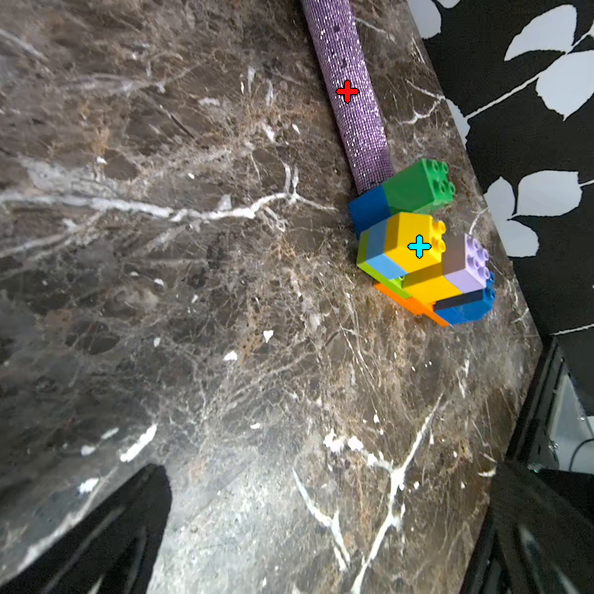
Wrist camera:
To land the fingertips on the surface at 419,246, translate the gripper 6.9 centimetres right, 0.4 centimetres up and 16.6 centimetres forward.
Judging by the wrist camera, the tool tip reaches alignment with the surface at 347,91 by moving up.
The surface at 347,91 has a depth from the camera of 28.9 centimetres.
